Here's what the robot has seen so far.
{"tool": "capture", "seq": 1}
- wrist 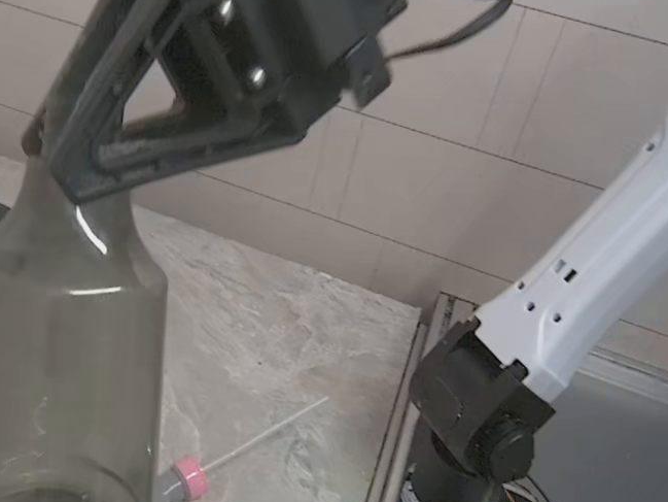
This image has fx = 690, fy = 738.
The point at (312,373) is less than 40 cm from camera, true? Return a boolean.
False
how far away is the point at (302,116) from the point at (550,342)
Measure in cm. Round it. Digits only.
29
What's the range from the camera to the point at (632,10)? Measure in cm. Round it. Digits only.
67
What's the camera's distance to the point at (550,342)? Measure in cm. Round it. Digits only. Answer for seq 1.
46
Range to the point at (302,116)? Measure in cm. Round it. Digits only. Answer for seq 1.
23
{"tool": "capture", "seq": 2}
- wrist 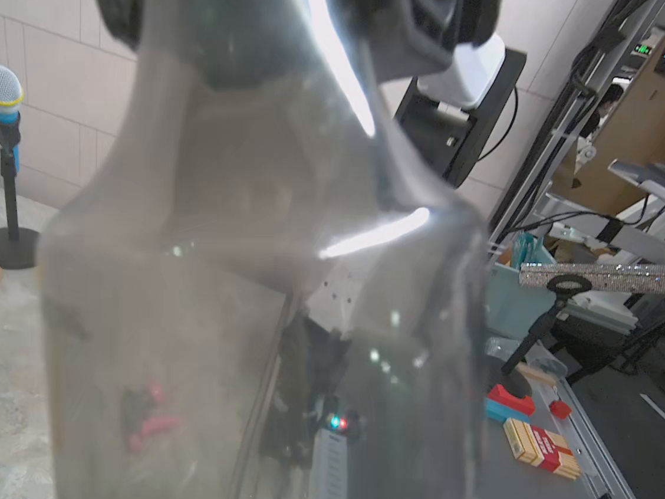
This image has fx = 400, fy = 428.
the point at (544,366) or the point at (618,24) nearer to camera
point at (618,24)
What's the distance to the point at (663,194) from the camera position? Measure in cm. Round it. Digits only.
54
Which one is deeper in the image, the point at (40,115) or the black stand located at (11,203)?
point at (40,115)
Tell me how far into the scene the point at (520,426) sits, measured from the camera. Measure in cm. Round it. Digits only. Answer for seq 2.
67
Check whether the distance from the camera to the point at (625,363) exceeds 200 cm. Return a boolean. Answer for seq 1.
False
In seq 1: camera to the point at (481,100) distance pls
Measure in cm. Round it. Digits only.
74
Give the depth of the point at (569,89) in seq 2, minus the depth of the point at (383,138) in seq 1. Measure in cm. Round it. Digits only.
-13
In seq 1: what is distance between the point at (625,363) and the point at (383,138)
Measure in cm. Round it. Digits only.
35
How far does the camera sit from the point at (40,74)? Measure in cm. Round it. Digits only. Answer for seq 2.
69
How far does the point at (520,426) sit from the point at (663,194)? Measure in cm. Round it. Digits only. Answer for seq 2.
36
